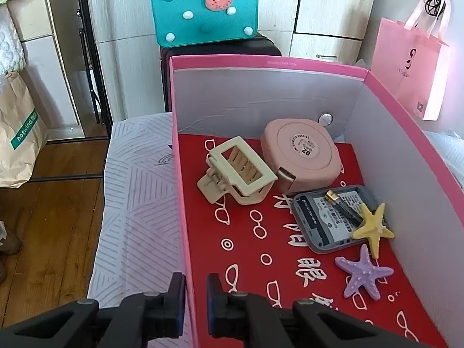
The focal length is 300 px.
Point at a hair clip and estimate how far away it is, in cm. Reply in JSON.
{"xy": [238, 170], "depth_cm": 24.6}
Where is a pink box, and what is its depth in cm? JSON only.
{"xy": [432, 170], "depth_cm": 18.3}
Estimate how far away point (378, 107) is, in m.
0.244
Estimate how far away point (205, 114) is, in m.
0.285
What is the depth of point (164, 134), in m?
0.343
